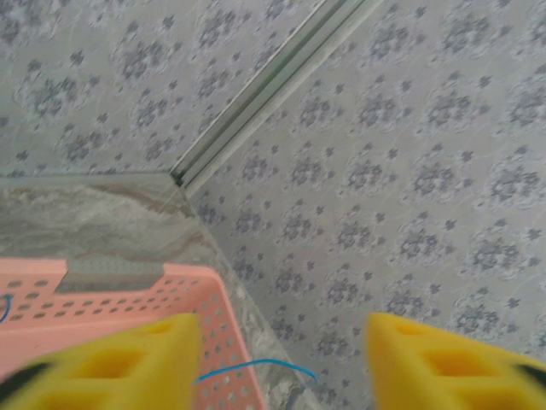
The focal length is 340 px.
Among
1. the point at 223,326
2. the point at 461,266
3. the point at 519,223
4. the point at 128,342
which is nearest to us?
the point at 128,342

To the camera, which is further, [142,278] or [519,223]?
[519,223]

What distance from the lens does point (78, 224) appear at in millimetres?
360

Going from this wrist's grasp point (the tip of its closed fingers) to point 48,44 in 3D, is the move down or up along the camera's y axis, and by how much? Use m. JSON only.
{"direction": "up", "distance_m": 0.162}

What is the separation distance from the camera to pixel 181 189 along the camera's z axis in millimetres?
573

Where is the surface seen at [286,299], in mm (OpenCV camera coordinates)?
(14, 150, 535)

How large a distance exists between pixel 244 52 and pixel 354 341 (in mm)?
428

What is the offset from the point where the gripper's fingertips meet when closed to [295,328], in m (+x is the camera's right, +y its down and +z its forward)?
(0.028, 0.161, 0.440)

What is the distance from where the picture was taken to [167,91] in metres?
0.394

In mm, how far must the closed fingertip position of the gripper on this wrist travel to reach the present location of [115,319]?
280

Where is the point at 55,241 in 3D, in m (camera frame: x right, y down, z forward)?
(-0.220, 0.035, 0.328)

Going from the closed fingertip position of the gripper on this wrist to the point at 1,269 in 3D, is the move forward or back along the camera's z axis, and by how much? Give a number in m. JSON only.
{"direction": "forward", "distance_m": 0.112}

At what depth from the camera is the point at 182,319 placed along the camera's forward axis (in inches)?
3.30

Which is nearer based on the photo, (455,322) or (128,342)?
(128,342)

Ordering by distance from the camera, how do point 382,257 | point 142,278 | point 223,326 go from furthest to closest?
point 382,257, point 223,326, point 142,278

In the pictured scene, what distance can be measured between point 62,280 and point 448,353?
25.3 centimetres

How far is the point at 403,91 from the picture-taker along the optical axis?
0.428m

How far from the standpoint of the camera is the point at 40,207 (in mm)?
339

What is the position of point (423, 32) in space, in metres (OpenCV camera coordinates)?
(0.181, -0.214, 0.410)

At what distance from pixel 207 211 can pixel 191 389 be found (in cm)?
51.3

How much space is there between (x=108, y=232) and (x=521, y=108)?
19.28 inches

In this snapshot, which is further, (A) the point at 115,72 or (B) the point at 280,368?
(B) the point at 280,368

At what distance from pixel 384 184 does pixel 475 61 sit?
0.178 metres

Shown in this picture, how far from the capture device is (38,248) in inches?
12.33

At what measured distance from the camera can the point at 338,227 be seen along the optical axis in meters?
0.486

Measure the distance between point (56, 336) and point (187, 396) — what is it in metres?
0.257

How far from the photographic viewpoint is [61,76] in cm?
29.3
